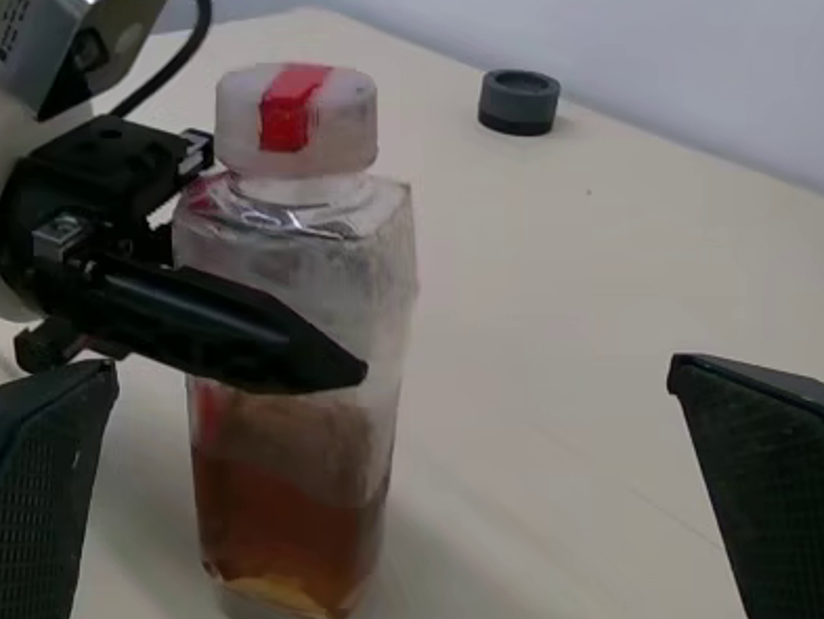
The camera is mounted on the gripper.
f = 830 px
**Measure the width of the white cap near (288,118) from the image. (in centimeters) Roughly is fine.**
Probably around 4 cm.

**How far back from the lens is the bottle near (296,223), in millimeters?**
Maybe 203 mm.

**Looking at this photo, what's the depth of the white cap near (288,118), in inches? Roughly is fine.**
The white cap near (288,118) sits about 8 in away.

